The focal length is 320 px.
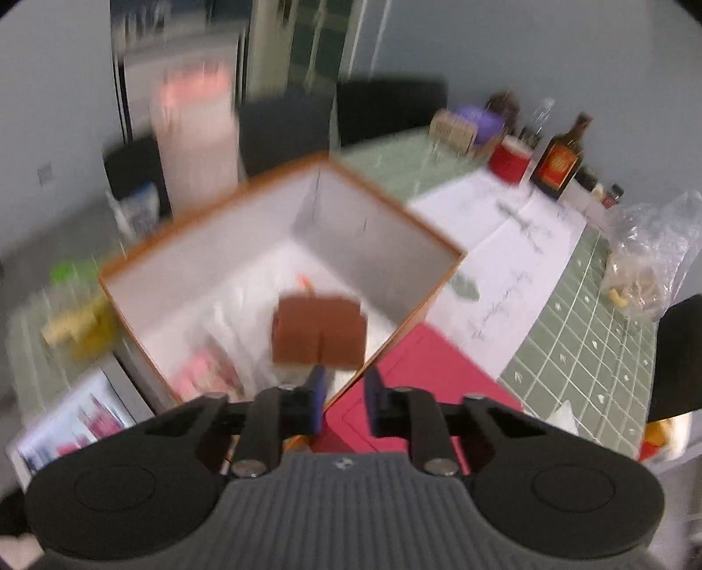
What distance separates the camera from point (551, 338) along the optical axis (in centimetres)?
43.2

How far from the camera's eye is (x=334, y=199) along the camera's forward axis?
0.410m

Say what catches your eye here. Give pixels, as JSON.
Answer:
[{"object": "orange box", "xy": [432, 281]}]

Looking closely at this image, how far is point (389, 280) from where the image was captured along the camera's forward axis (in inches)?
16.48

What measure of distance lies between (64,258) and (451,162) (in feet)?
5.607

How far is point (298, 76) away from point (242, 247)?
1.584 m

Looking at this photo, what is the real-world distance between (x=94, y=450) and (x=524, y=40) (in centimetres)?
110.0

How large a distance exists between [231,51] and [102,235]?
121.1cm

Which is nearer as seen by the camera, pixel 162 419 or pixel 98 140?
pixel 162 419

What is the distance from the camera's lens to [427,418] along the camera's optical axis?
0.264 ft

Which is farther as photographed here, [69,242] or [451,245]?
[69,242]

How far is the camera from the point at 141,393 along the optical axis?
29.6 cm

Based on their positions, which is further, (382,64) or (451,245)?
(382,64)

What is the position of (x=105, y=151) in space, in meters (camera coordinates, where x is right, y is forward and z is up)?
(-0.326, 0.331, 0.199)

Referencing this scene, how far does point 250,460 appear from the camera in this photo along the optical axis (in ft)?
0.198

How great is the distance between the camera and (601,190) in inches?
26.12

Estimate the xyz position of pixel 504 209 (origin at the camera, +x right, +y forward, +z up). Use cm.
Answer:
(33.6, 61.6, 18.3)

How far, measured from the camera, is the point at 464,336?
0.405 m
